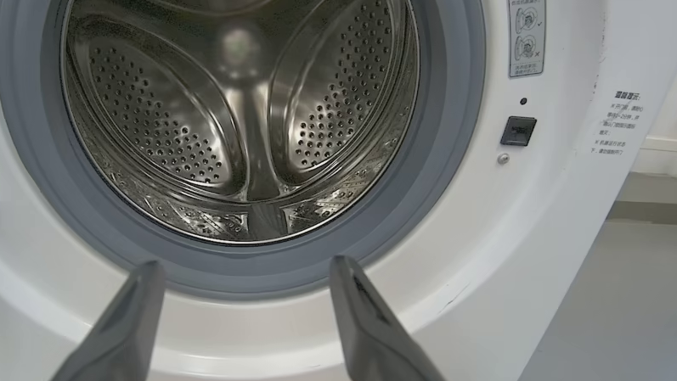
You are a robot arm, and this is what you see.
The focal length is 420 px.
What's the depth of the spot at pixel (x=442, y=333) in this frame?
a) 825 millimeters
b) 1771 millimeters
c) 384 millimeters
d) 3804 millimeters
c)
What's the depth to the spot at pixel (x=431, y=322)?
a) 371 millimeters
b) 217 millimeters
a)
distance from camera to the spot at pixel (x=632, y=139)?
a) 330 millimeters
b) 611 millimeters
a)
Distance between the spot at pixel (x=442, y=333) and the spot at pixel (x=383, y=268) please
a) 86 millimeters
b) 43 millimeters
a)
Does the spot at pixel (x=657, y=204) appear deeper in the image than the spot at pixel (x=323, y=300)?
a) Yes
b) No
a)
